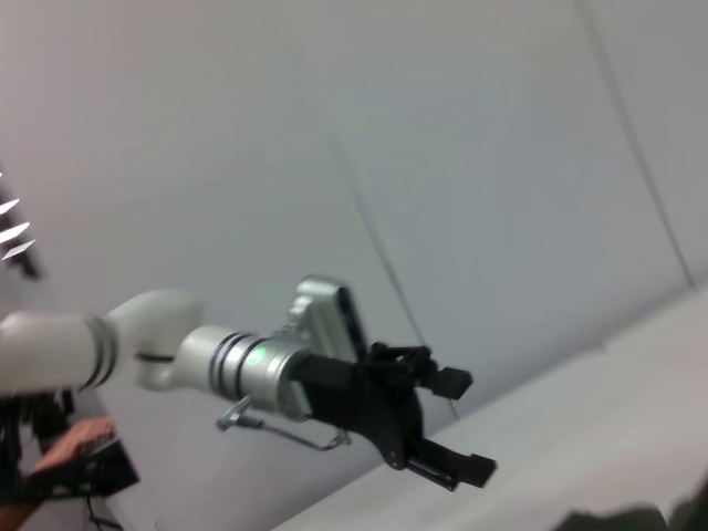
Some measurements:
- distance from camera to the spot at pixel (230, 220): 36.2 in
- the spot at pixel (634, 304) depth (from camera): 40.5 in
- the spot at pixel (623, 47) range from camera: 40.1 in
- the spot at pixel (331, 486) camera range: 36.7 in
